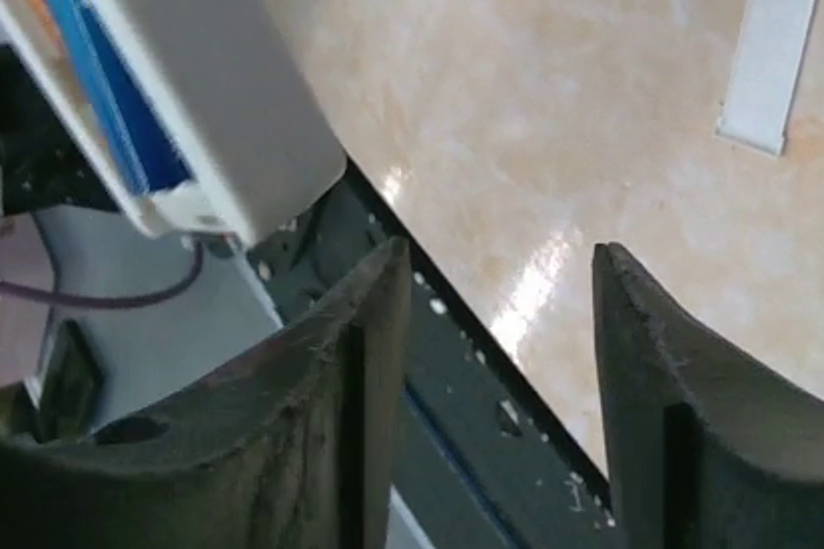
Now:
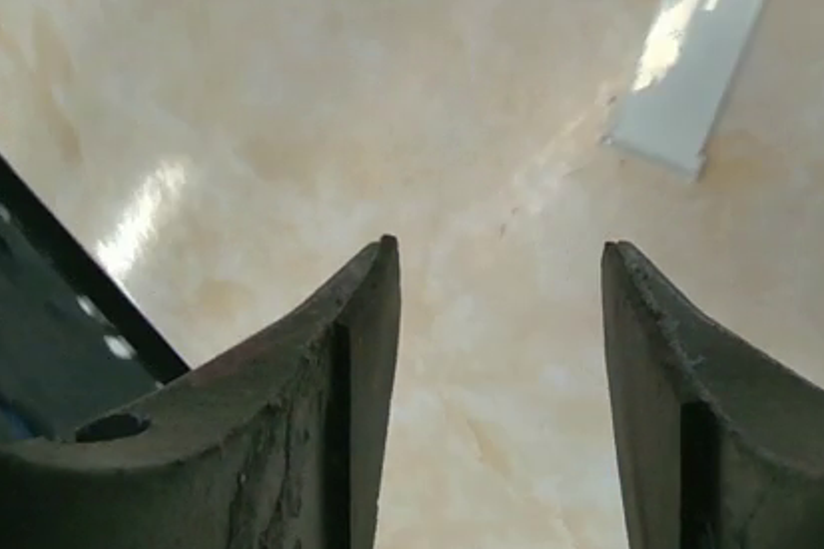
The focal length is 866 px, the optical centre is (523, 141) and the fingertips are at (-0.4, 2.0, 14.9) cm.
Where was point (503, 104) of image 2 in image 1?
[652, 114]
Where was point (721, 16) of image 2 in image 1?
[784, 33]
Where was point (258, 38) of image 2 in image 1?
[505, 87]
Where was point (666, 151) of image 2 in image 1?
[758, 136]
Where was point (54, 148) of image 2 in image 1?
[398, 173]
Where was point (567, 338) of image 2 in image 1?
[710, 284]
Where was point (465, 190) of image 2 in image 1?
[635, 178]
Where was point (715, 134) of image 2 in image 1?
[790, 120]
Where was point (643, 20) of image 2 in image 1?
[733, 43]
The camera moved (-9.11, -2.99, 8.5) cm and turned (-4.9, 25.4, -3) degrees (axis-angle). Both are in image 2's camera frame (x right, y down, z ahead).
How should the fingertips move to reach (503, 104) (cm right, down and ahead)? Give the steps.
Same point in image 1: (652, 114)
Lens distortion: small
With the camera's turn undone = (652, 114) rotated by (4.9, -25.4, 3) degrees = (262, 33)
Parallax in x = 262 - 503 = -241 px
Pixels from centre = 262 - 523 = -261 px
Depth = (focal length * move right - pixels from centre * move ahead) / parallax = (866 * (-9.11) - (-261) * 8.5) / (-241) = (-7889.26 - (-2218.5)) / (-241) = -5670.76 / (-241) = 23.5 cm
Right of the camera = (x - centre x) * depth / focal length = (503 - 523) * 23.5 / 866 = -0.5 cm
Down from the camera = (y - centre y) * depth / focal length = (104 - 141) * 23.5 / 866 = -1.0 cm
Offset = (right, down, depth) - fingertips = (-0.5, -1.0, 23.5) - (-0.4, 2.0, 14.9) = (-0.1, -3.0, 8.6) cm
Would the fingertips close on that exact spot? no
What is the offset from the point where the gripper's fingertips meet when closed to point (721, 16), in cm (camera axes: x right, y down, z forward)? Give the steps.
Same point in image 1: (784, 33)
Lens distortion: small
With the camera's turn undone = (784, 33) rotated by (4.9, -25.4, 3) degrees = (400, -36)
Parallax in x = 400 - 721 = -321 px
Pixels from centre = 400 - 523 = -123 px
Depth = (focal length * move right - pixels from centre * move ahead) / parallax = (866 * (-9.11) - (-123) * 8.5) / (-321) = (-7889.26 - (-1045.5)) / (-321) = -6843.76 / (-321) = 21.3 cm
Right of the camera = (x - centre x) * depth / focal length = (721 - 523) * 21.3 / 866 = 4.9 cm
Down from the camera = (y - centre y) * depth / focal length = (16 - 141) * 21.3 / 866 = -3.1 cm
Offset = (right, down, depth) - fingertips = (4.9, -3.1, 21.3) - (-0.4, 2.0, 14.9) = (5.3, -5.1, 6.4) cm
Would the fingertips close on that exact spot? no
